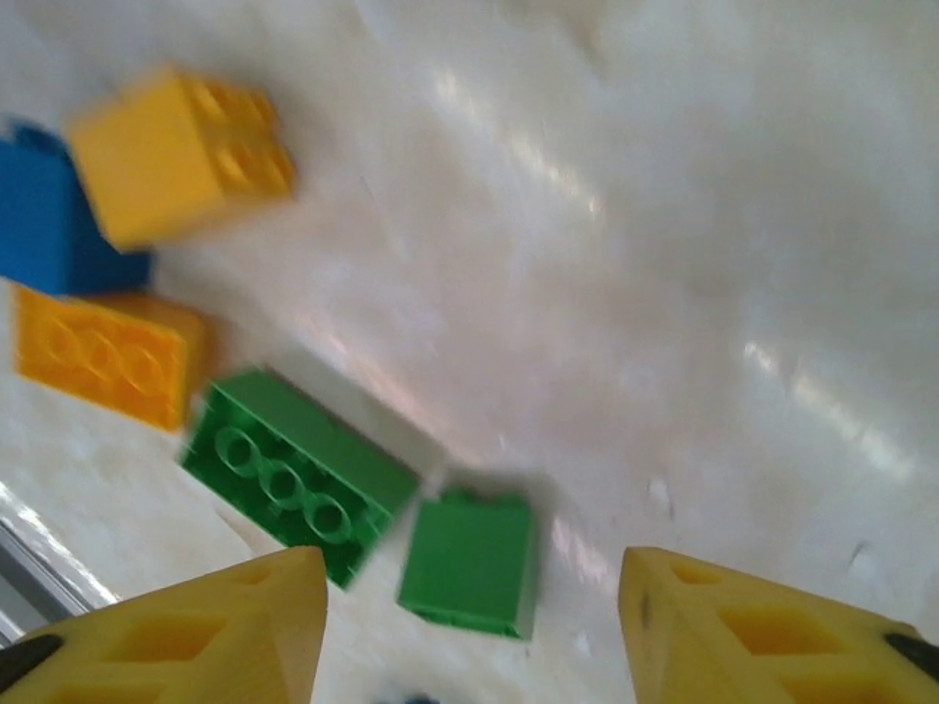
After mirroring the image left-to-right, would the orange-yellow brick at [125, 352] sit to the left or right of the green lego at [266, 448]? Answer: right
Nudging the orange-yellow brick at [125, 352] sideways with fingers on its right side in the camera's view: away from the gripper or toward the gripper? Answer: away from the gripper
